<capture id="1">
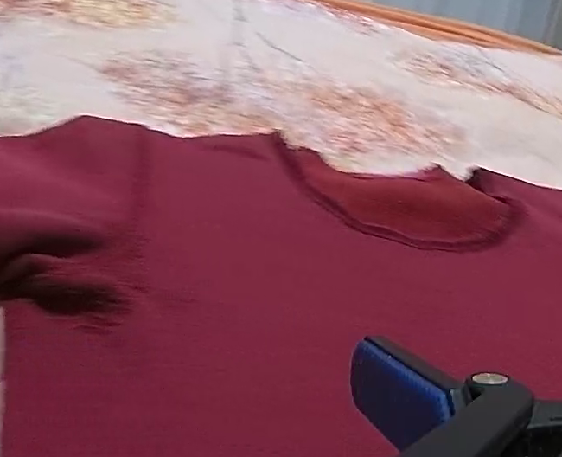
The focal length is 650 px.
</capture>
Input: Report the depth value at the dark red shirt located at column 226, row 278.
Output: ~29.5 cm
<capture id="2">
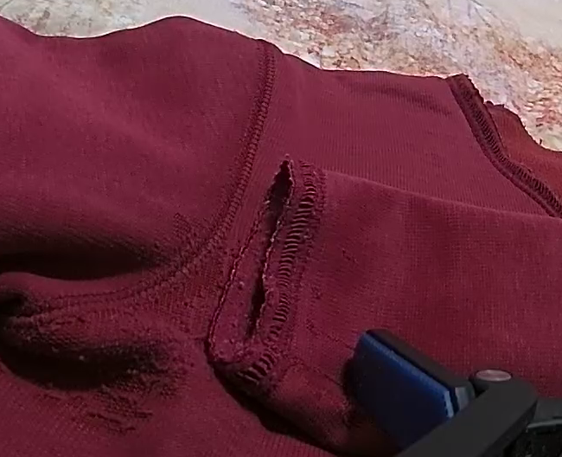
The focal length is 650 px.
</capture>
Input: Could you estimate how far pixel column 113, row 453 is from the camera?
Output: ~11.5 cm
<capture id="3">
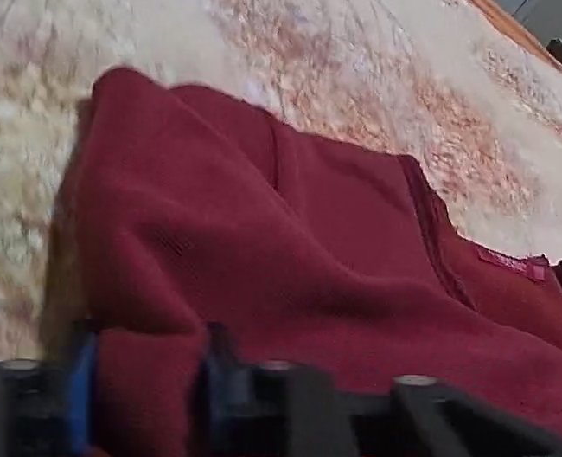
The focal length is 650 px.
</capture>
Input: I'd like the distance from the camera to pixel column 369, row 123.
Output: ~35.8 cm
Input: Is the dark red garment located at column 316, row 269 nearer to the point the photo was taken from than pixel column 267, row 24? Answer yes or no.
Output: Yes
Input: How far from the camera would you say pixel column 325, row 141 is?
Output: ~28.6 cm
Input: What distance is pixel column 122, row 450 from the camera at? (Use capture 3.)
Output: ~11.7 cm
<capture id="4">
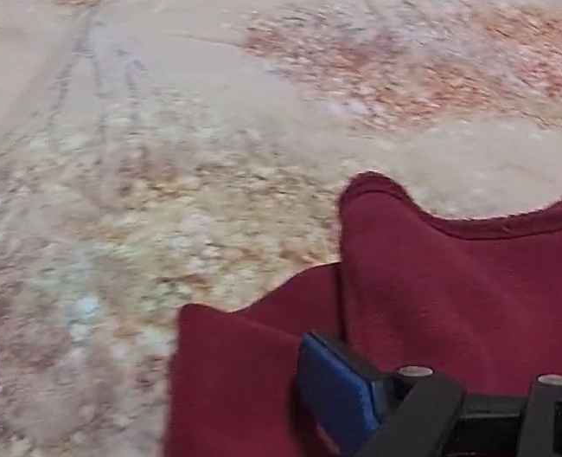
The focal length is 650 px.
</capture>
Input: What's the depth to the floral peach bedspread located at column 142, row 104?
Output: ~31.0 cm
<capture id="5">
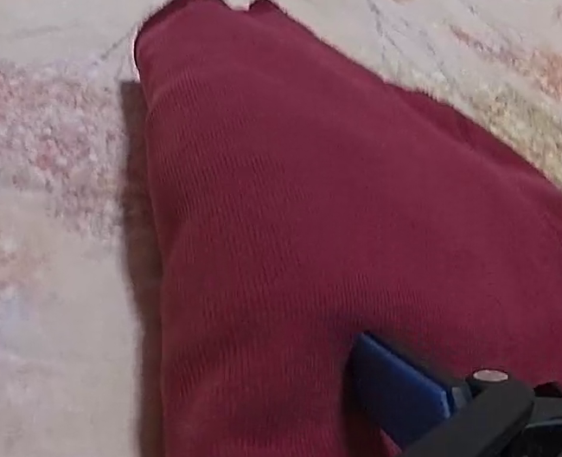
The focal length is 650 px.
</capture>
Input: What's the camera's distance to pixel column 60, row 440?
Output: ~15.1 cm
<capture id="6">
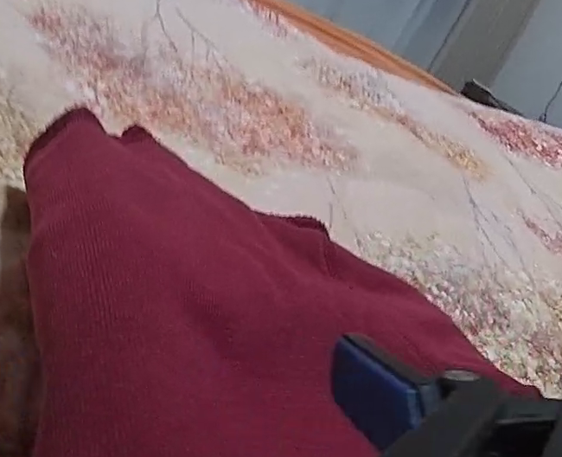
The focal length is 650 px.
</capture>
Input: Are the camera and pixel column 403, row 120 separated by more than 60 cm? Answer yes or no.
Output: Yes
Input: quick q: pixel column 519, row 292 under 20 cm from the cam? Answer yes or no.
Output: No
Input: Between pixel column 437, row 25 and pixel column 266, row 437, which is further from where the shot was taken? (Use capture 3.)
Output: Pixel column 437, row 25
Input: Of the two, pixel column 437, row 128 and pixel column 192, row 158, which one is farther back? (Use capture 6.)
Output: Pixel column 437, row 128
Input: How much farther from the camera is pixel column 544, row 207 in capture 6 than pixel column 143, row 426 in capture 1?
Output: 59.7 cm
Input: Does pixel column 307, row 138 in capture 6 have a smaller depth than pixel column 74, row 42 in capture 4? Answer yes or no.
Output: No
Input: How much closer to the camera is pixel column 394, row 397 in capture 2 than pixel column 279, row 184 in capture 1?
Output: 26.4 cm
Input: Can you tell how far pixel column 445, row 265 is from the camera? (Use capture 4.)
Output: ~19.7 cm
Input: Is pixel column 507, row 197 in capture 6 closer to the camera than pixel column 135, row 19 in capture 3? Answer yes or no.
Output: No
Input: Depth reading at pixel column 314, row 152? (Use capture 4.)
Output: ~30.1 cm
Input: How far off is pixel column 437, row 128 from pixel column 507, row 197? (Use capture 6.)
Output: ~14.3 cm
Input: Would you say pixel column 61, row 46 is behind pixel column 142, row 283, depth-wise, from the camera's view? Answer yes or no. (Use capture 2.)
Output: Yes
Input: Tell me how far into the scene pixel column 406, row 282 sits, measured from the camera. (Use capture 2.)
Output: ~16.3 cm
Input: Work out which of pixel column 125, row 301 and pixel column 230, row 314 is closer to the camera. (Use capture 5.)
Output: Pixel column 230, row 314
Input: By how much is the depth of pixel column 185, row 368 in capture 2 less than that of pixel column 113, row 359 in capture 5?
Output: 4.9 cm
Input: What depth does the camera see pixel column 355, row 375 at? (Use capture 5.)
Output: ~14.6 cm
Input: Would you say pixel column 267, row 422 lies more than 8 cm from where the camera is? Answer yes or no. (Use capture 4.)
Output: Yes
